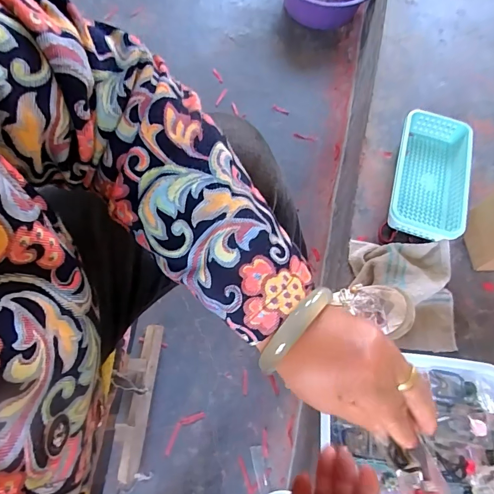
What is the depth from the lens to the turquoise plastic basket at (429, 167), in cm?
72.9
